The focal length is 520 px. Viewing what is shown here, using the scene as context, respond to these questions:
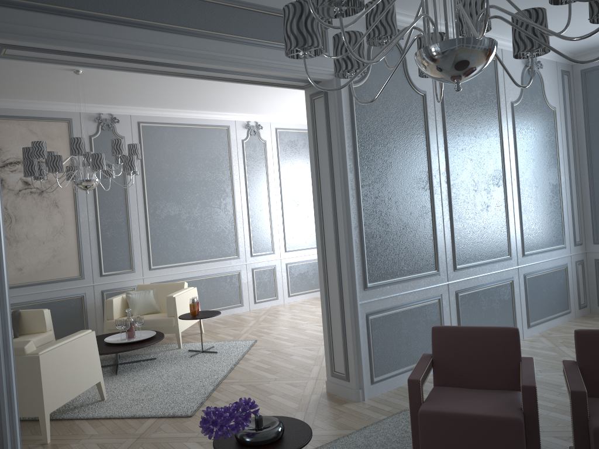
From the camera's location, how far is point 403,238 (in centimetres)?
384

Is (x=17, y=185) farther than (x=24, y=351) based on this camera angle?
Yes

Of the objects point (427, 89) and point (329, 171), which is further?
point (427, 89)

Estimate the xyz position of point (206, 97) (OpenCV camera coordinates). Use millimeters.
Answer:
(-1088, -1387, 6086)

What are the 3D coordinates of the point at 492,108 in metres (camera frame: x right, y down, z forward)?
(1.72, -0.95, 4.61)

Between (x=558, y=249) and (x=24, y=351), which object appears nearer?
(x=24, y=351)

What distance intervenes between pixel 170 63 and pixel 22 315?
3507mm

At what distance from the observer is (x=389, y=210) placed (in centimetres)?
376

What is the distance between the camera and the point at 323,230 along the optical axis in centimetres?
367

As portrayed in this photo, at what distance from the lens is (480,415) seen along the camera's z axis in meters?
2.28

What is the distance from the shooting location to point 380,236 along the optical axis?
3.69 metres

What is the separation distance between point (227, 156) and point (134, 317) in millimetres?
2876

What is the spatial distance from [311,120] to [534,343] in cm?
282

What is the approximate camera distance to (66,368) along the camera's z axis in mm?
3499

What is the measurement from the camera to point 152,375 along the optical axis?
445cm

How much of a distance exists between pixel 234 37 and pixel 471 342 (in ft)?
7.08

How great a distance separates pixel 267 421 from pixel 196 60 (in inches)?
75.7

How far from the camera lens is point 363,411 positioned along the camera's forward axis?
10.9ft

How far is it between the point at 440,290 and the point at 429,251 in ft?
1.12

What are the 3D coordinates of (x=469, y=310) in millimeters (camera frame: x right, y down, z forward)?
(1402, 786, 4278)

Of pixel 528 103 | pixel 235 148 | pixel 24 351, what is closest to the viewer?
pixel 24 351

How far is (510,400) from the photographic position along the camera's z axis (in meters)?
2.44

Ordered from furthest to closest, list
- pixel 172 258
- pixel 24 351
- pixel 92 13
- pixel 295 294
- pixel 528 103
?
1. pixel 295 294
2. pixel 172 258
3. pixel 528 103
4. pixel 24 351
5. pixel 92 13
